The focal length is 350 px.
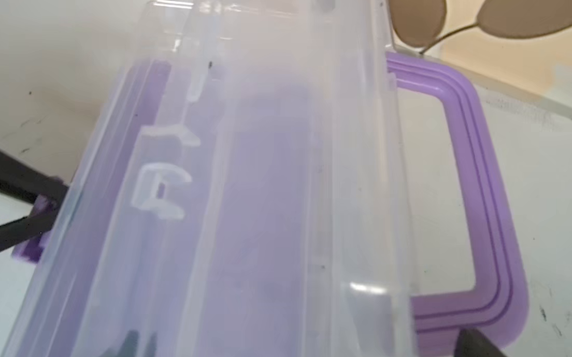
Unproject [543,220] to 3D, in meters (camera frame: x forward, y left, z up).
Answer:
(0.314, -0.239, -0.036)

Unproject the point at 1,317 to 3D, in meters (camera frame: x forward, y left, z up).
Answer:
(0.269, 0.204, -0.093)

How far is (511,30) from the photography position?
35.9 centimetres

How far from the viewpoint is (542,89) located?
39.7 cm

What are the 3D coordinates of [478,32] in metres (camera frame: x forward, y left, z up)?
(0.378, -0.220, 0.156)

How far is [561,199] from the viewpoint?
12.81 inches

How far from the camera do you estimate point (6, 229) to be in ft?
0.622

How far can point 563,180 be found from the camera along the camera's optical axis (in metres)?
0.334

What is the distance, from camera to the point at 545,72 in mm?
380

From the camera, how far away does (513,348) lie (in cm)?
26.9

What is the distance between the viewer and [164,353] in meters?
0.105

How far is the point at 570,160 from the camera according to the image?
0.345 m
